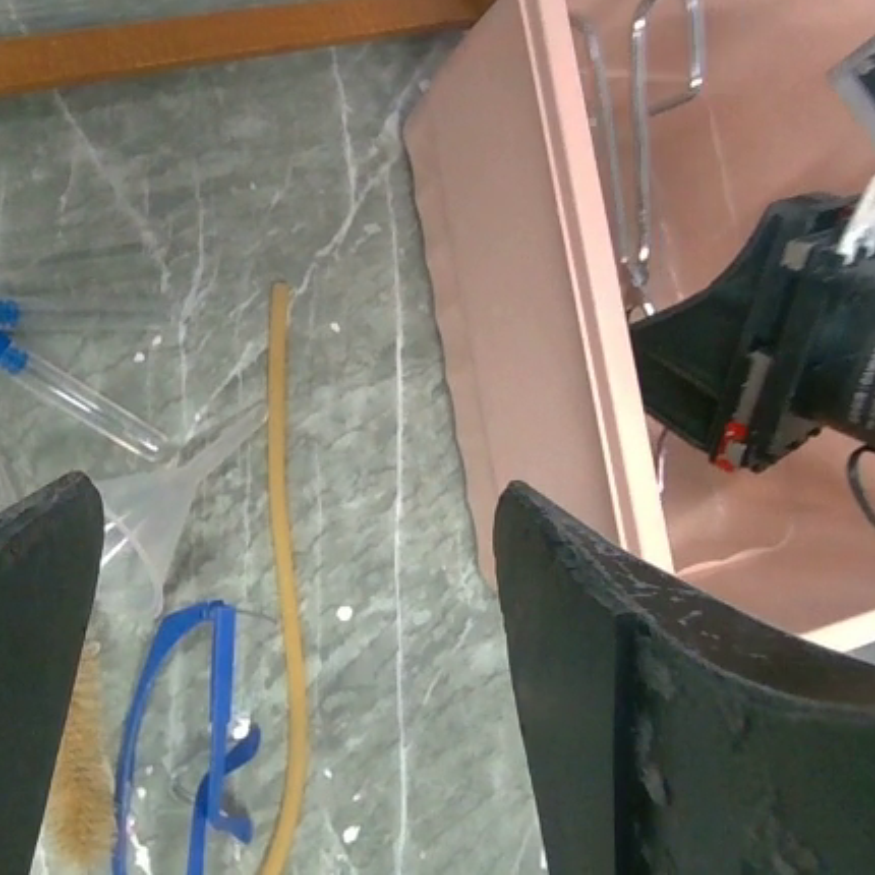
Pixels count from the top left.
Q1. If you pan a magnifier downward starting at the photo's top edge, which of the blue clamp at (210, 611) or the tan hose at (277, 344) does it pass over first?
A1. the tan hose

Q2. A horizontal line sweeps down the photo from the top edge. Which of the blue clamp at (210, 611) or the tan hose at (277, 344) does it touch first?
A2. the tan hose

